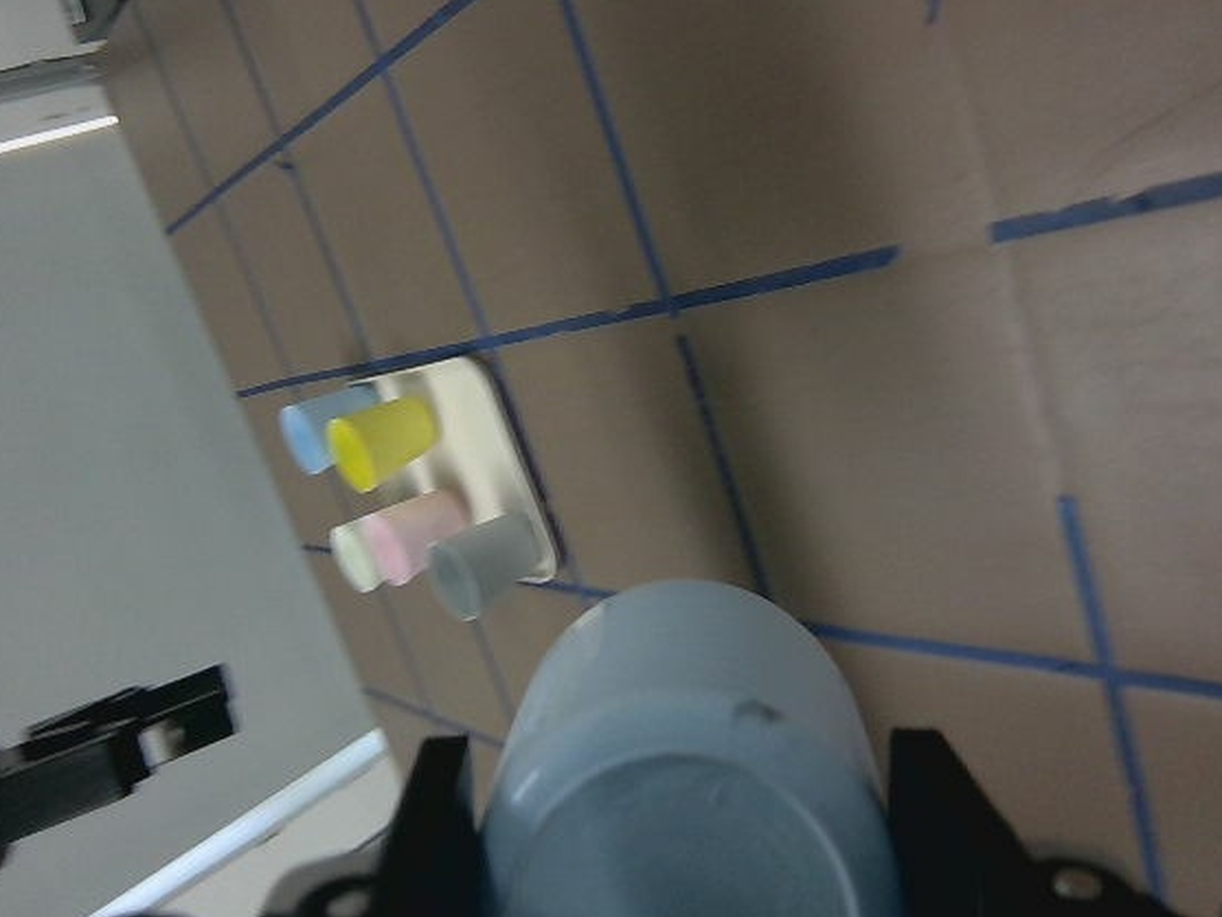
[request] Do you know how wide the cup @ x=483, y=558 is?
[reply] 62 mm.
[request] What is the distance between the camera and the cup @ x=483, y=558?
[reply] 884 mm.
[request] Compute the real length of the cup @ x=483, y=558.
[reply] 105 mm.
